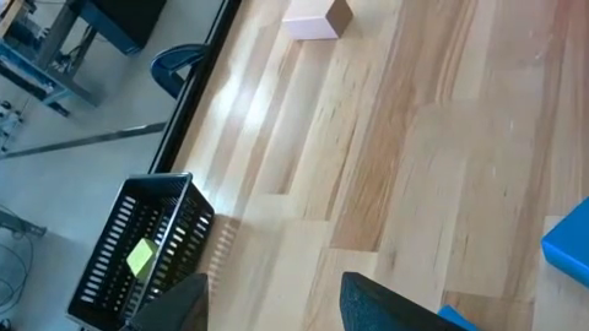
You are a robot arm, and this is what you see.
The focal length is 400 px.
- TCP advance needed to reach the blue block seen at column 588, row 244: 0.063 meters
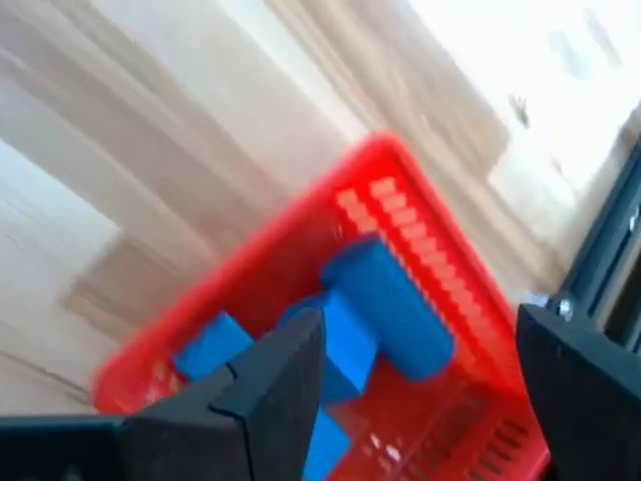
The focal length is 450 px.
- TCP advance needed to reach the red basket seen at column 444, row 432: 0.081 meters
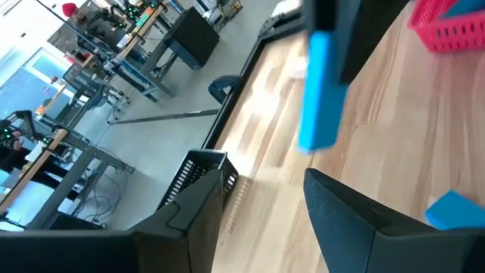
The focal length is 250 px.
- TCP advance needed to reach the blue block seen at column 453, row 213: 0.060 meters
